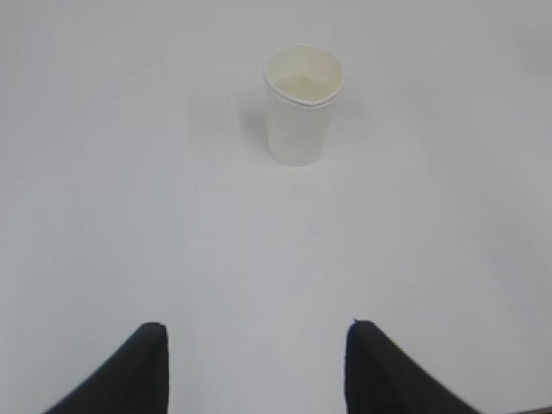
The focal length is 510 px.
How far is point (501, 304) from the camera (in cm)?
39.5
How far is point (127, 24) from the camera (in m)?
0.609
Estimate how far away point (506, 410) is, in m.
0.347
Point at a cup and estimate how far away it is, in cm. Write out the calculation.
Location: (302, 74)
Edges: (304, 45), (304, 164)
Size in pixels = 164 - 45 = 119 px
Real size ≈ 10.3 cm
Distance from the camera = focal length × real size / size in pixels = 510 × 10.3 / 119 = 44.1 cm
